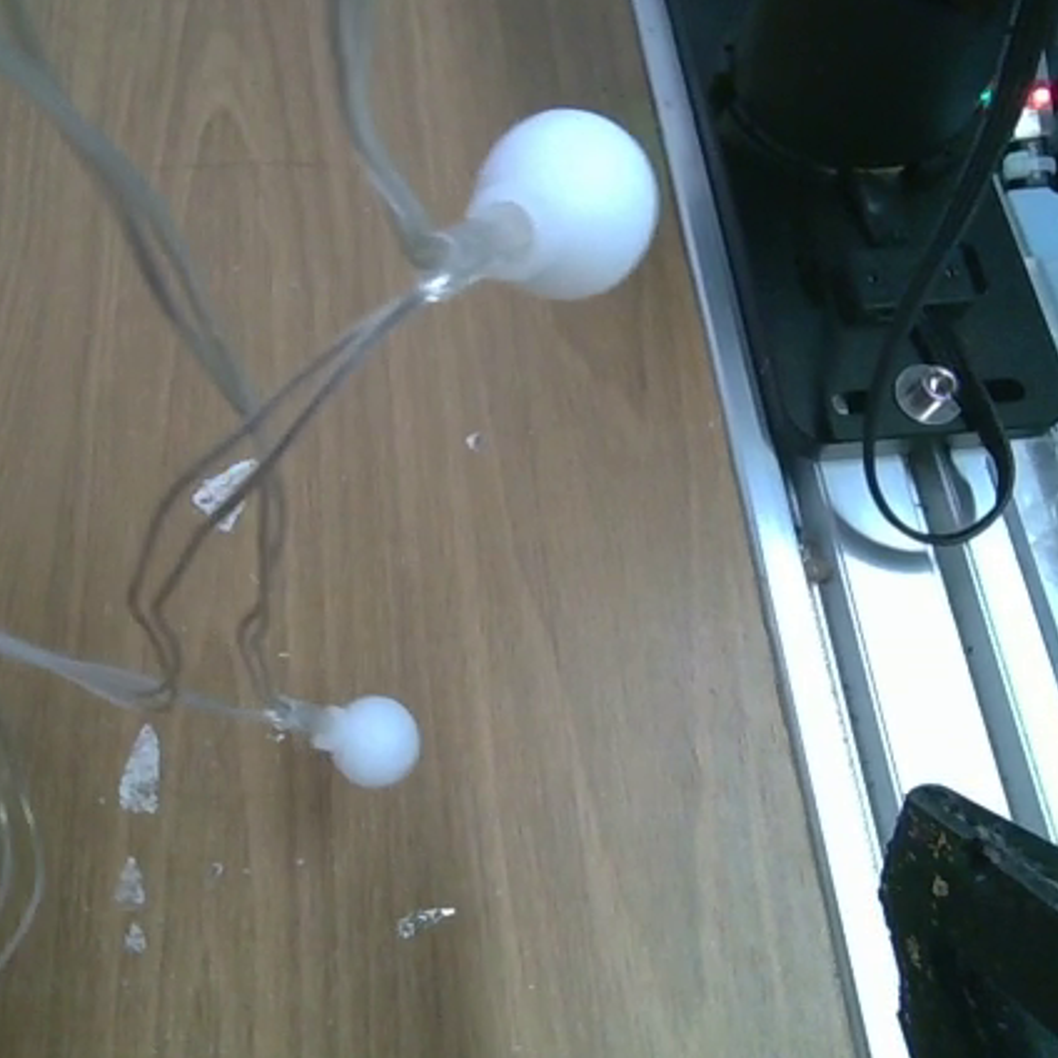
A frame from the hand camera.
Query: Horizontally speaking, does the white bulb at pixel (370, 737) need to move left or right to be in the middle of the image?
Result: Right
Query: width of the white bulb more than 7 mm?
Result: Yes
